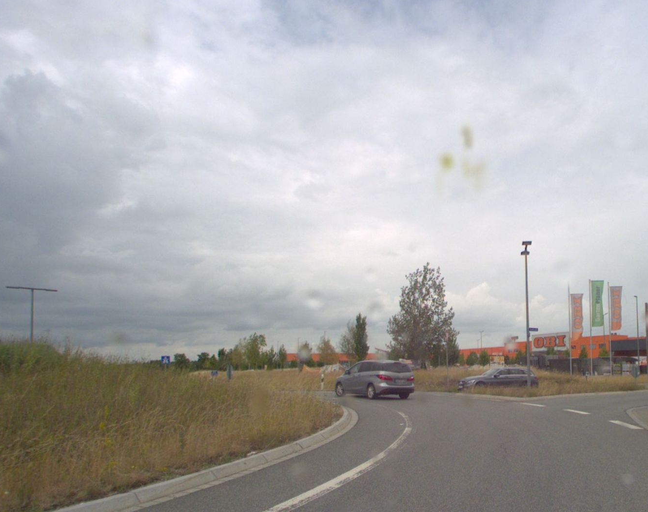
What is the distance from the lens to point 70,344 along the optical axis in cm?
1381

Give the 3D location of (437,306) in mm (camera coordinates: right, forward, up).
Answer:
(10822, 44462, -4559)

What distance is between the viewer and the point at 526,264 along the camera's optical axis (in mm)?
21364

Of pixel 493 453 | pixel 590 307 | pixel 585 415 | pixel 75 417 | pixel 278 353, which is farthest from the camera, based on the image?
pixel 278 353

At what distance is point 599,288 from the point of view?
1581 inches

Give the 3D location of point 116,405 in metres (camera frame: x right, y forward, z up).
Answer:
(-3.81, 10.09, -2.89)

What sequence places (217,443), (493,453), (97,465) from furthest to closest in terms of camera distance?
(217,443), (493,453), (97,465)

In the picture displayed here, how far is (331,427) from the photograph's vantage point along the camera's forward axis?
9.77 m

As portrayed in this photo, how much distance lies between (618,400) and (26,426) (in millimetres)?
18546

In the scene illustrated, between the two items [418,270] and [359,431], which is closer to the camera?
[359,431]

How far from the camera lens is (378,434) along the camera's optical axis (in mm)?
9203

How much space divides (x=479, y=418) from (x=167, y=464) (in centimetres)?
766

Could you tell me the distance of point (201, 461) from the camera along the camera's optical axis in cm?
668

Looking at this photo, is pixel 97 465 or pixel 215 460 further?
pixel 215 460

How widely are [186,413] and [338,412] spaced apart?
3931mm

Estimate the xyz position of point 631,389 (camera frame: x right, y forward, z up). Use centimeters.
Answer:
(1591, 2106, -661)

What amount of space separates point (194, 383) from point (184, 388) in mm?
748

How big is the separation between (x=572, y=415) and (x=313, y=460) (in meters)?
7.57

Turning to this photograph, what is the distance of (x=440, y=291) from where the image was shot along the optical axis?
45.8 m

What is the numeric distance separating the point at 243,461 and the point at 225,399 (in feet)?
17.7

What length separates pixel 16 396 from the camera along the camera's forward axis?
31.1ft

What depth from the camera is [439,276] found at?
45072 mm
